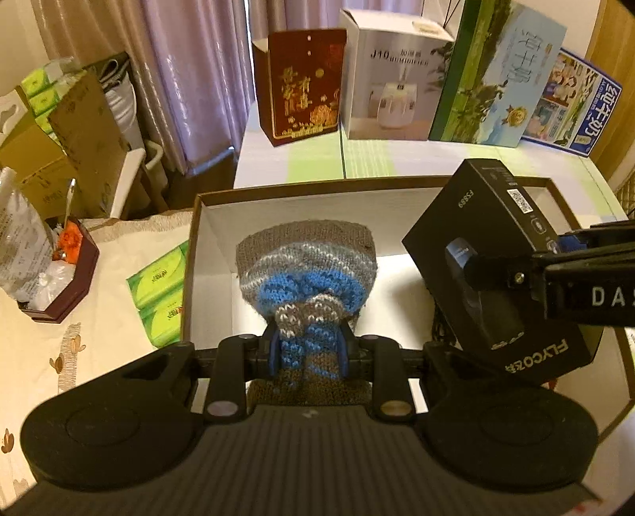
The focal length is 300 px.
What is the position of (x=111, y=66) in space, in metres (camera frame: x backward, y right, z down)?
(-0.782, -0.772, -0.720)

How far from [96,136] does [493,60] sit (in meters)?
1.057

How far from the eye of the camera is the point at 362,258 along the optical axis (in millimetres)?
157

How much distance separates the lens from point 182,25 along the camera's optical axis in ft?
2.932

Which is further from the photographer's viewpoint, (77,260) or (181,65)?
(181,65)

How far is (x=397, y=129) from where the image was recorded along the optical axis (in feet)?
1.350

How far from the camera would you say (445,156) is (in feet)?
1.359

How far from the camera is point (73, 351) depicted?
49.9cm

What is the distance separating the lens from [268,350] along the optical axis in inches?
4.19

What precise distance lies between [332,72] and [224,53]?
3.414 ft

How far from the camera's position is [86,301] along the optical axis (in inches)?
22.44

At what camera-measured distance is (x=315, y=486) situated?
1.54 inches

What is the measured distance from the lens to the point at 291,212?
231 mm

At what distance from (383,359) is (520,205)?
4.48 inches

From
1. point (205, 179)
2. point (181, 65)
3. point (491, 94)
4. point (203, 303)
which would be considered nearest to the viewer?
point (203, 303)

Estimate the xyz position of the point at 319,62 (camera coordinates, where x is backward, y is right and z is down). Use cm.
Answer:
(-32.5, 1.1, -24.3)

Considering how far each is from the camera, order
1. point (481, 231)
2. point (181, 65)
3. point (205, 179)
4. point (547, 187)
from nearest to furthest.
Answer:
point (481, 231)
point (547, 187)
point (181, 65)
point (205, 179)

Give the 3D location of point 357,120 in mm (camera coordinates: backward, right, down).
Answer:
(-395, 68, -190)

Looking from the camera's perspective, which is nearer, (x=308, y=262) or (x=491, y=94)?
(x=308, y=262)

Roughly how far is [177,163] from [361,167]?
1315mm

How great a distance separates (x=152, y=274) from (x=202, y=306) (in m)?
0.390

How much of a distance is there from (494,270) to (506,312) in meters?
0.026

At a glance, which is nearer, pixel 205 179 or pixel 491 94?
pixel 491 94
